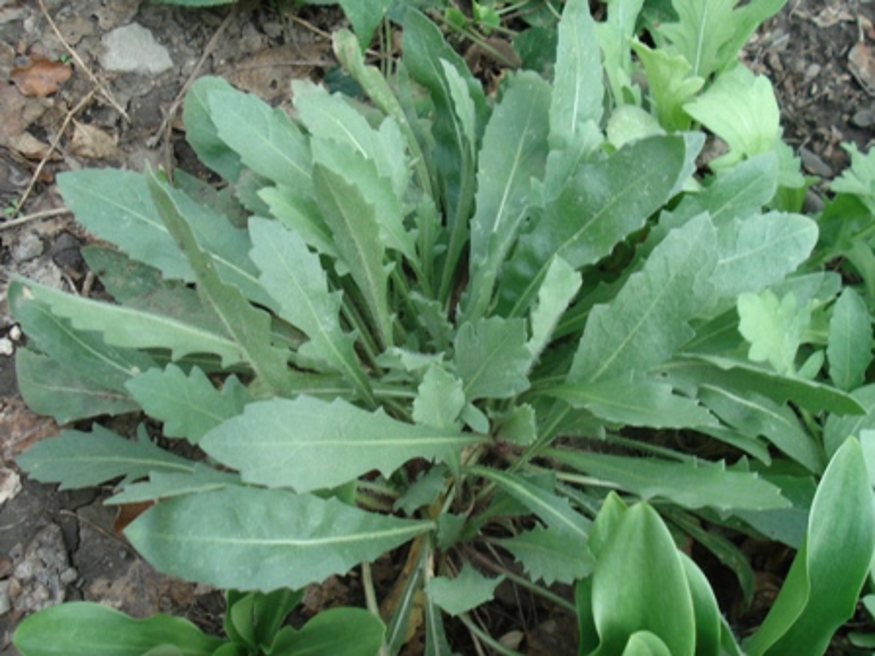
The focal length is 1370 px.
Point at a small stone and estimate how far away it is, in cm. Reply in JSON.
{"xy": [135, 51], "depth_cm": 66.7}
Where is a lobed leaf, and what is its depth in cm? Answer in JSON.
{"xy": [262, 537], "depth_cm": 49.9}
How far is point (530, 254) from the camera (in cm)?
58.3
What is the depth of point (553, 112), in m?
0.600
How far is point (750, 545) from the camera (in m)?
0.619
